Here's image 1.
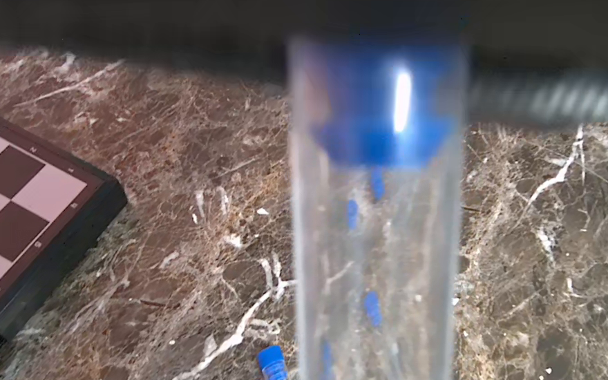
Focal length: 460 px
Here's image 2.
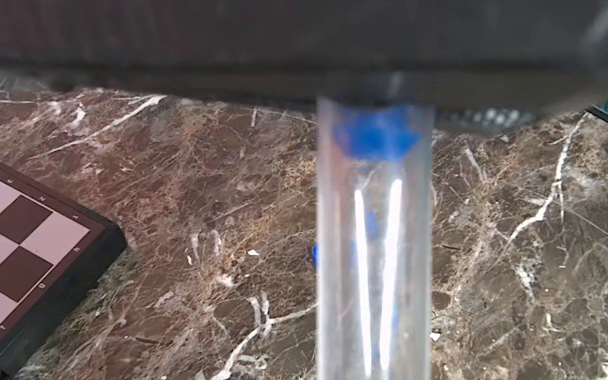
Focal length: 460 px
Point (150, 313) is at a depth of 35 centimetres.
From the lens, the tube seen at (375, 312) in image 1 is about 6 centimetres away.
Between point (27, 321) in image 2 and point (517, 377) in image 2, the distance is 34 centimetres.
